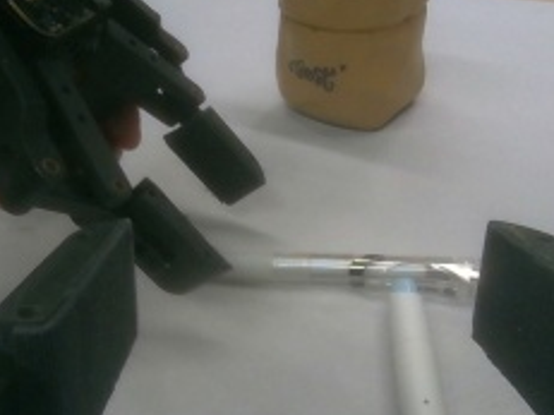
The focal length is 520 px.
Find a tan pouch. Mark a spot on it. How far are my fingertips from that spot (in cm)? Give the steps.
Where the fingertips would meet: at (299, 246), depth ~ 11.2 cm
Tan pouch: at (353, 20), depth ~ 25.2 cm
Ahead = object depth - fingertip depth = 25.2 - 11.2 = 14.0 cm
Right of the fingertips ~ 3.8 cm
Down from the fingertips ~ -10.1 cm
Distance = sqrt(ahead**2 + right**2 + down**2) = sqrt(14.0**2 + 3.8**2 + (-10.1)**2) = 17.7 cm
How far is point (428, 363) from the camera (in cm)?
16.3
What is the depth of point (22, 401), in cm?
6.6
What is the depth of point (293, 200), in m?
0.254
